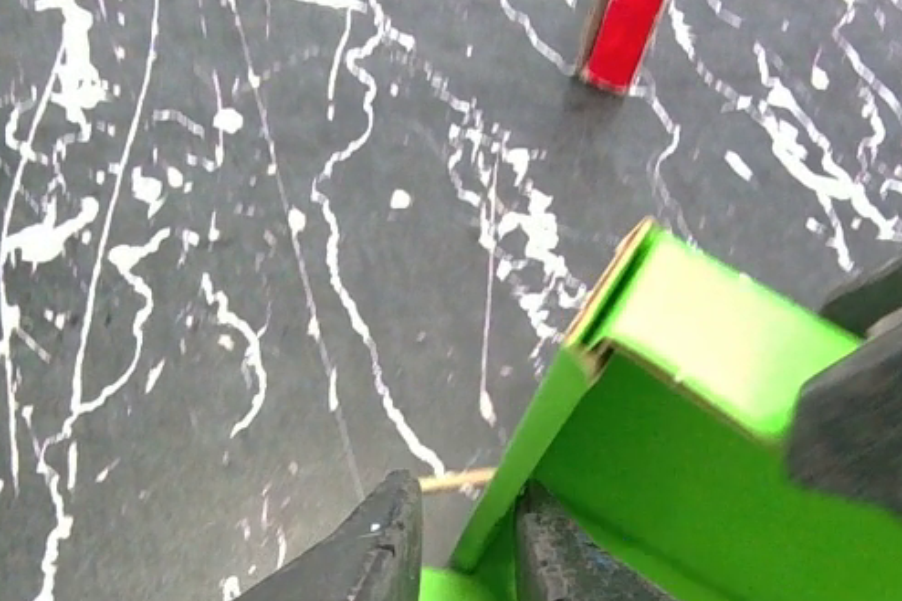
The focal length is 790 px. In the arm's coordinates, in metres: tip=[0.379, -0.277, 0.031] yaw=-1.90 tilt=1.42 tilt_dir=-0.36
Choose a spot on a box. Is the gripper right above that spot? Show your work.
Box: pixel (703, 450)
Going straight down, the gripper lands at: (451, 523)
Gap right in the picture ≈ 0.032 m
Gap up in the picture ≈ -0.004 m
Picture right, in the arm's axes = (cos(yaw), sin(yaw)) = (cos(-1.90), sin(-1.90)) = (-0.323, -0.946)
Picture up, in the arm's axes = (-sin(yaw), cos(yaw)) = (0.946, -0.323)
Move = gap right × picture right + gap up × picture up = 0.032 × (-0.323, -0.946) + (-0.004) × (0.946, -0.323) = (-0.014, -0.029) m
Goal = tip + move = (0.379, -0.277) + (-0.014, -0.029) = (0.365, -0.306) m
Distance to move = √((-0.014)² + (-0.029)²) = 0.032 m
Lined up (within 0.02 m)? 0.032 ≥ 0.02, so no
